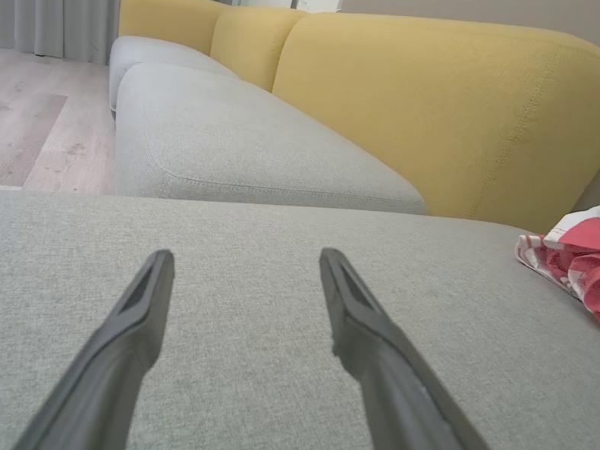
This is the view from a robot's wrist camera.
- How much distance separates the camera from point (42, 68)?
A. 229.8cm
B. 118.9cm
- A.
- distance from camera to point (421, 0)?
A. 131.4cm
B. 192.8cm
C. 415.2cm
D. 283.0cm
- A.
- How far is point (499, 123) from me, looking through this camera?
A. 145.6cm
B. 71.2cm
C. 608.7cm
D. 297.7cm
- B.
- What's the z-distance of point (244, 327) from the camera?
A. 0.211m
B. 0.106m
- A.
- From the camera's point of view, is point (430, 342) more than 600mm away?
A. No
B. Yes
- A.
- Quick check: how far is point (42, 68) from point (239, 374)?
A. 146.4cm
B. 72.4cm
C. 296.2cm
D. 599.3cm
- C.
